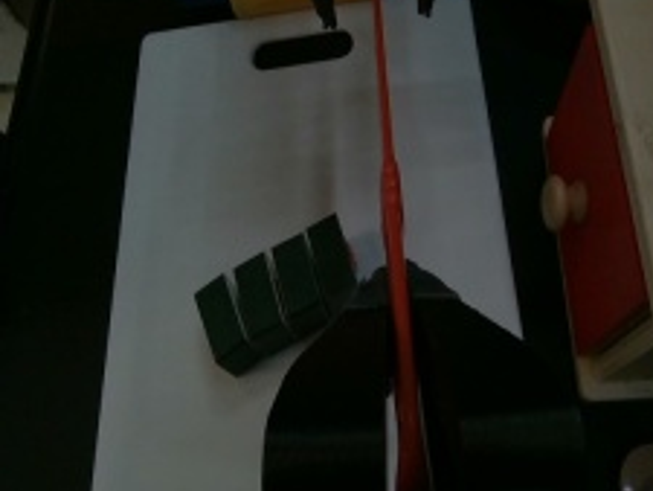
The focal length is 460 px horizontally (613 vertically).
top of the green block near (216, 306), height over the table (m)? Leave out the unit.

0.034

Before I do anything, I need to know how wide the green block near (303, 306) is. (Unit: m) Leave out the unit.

0.020

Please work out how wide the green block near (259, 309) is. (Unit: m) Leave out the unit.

0.022

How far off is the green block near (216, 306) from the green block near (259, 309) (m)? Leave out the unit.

0.027

